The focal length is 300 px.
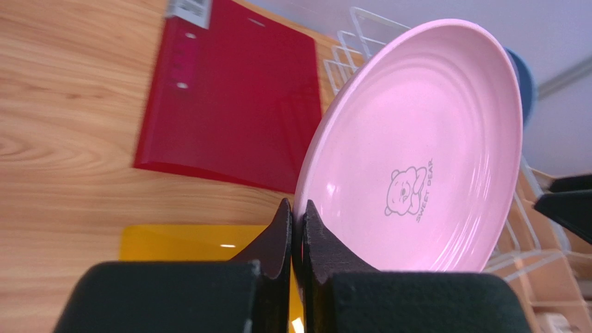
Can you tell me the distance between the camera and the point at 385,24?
573 millimetres

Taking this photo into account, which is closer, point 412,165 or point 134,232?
point 412,165

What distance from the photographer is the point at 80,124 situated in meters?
0.29

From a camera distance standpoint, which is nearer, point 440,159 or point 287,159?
point 440,159

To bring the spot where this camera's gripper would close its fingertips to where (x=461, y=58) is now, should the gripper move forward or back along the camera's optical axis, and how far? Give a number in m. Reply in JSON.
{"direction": "forward", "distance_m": 0.023}

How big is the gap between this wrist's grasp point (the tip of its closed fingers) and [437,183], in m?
0.11

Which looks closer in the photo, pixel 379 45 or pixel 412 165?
pixel 412 165

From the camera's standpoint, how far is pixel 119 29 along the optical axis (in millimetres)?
360

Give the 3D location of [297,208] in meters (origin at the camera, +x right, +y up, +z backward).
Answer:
(-0.001, -0.016, -0.126)

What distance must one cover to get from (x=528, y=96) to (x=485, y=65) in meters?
0.34

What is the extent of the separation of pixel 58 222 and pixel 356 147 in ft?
0.86

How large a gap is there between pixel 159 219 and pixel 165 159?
0.06 meters

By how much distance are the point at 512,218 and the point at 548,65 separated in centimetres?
44.4

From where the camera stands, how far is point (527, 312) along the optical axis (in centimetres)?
46.2

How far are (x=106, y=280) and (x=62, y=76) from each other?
36.9 centimetres

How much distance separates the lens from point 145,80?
1.152ft

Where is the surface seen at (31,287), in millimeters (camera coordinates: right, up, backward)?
(-208, -92, -230)

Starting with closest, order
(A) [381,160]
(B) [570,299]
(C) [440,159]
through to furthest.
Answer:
(A) [381,160], (C) [440,159], (B) [570,299]

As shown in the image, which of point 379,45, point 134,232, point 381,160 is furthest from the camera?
point 379,45

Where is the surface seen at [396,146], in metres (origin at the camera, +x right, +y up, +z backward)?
(0.057, 0.014, -0.177)

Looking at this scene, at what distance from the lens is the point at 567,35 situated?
0.64m

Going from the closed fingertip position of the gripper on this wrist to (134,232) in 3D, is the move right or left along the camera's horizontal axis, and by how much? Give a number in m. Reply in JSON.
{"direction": "left", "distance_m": 0.154}

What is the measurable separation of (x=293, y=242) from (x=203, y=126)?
0.30 metres

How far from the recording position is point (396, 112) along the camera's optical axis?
169 millimetres

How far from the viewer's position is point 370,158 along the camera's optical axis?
0.17 m

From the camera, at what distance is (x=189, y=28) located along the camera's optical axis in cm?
40.2

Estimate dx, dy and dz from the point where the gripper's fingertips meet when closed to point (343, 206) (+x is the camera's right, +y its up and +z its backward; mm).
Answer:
(25, -2, -16)
